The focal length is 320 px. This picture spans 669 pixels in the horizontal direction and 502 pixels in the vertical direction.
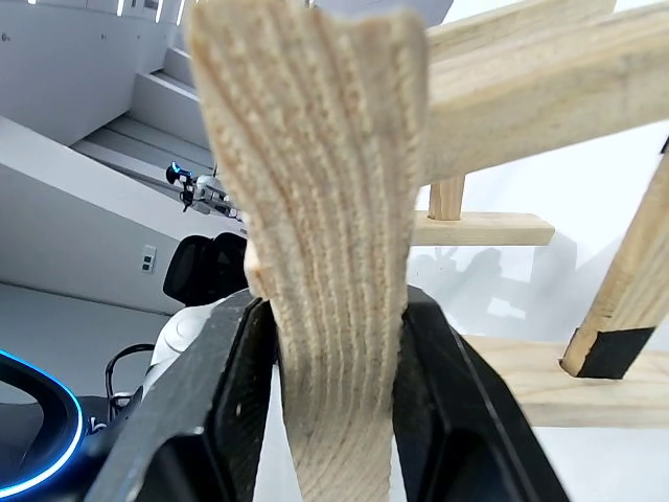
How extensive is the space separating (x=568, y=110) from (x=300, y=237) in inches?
2.47

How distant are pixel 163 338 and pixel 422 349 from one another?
0.337 m

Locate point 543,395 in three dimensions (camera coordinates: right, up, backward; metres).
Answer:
(0.081, -0.047, -0.121)

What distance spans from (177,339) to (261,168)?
317 millimetres

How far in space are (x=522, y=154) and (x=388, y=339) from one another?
0.051 meters

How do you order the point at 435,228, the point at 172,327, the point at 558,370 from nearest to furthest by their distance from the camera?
the point at 558,370
the point at 435,228
the point at 172,327

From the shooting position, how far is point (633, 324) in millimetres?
110

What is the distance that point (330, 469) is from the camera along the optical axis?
0.299 feet

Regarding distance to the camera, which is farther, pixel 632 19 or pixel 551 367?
pixel 551 367

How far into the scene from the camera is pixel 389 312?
0.215ft

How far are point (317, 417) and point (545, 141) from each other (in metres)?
0.083

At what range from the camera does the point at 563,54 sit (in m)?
0.066

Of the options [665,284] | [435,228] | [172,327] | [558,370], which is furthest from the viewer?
[172,327]

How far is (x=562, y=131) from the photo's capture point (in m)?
0.069

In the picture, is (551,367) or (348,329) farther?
(551,367)

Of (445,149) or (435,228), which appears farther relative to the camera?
(435,228)

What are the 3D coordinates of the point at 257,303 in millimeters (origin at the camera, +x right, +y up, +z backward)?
(-17, -8, -74)

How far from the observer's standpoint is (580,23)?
0.072 m

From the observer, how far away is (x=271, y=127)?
0.054m

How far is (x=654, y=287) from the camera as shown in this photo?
0.339 feet

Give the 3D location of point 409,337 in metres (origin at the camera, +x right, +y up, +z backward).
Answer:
(0.016, -0.014, -0.065)

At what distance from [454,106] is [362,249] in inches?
1.37

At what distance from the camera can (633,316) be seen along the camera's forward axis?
10.8 centimetres
